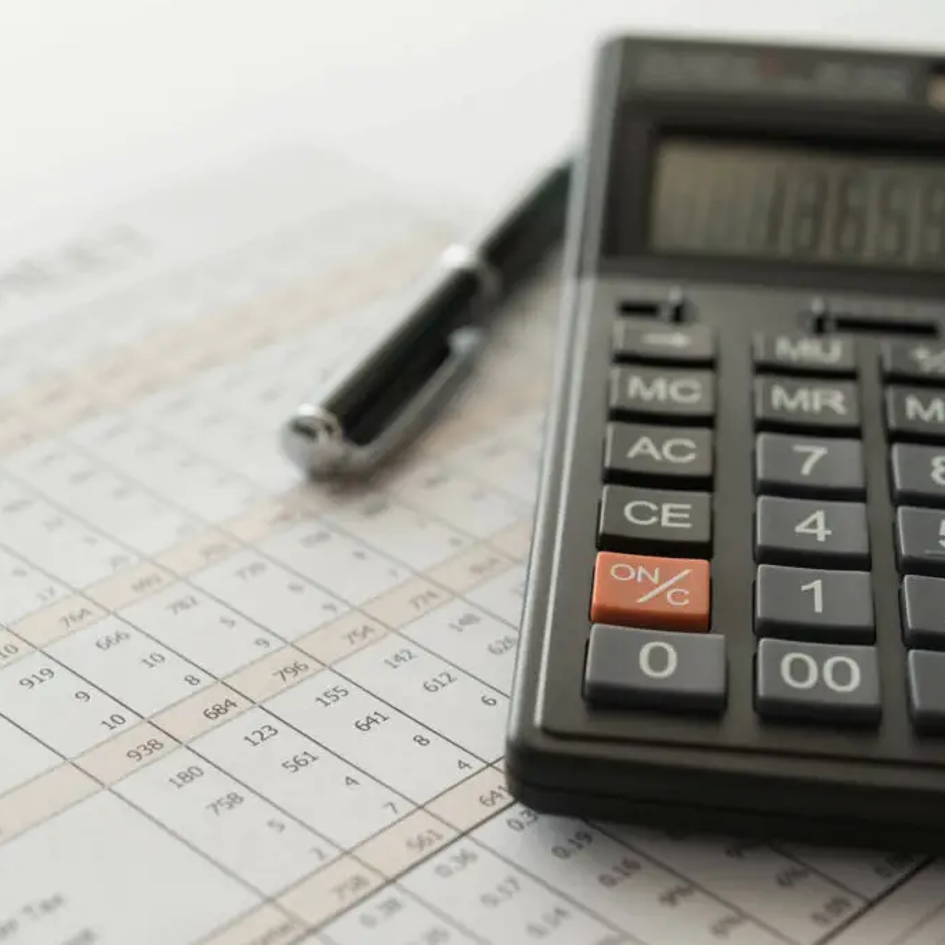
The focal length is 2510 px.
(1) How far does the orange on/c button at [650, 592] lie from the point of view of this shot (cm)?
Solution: 31.8
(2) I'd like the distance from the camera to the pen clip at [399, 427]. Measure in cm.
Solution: 38.7
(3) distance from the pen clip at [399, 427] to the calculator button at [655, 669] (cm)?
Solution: 9.3
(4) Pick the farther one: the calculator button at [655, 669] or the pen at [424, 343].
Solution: pen
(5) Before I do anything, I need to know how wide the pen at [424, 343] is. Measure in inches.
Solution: 0.5
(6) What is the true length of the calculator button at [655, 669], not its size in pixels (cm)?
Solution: 1.7
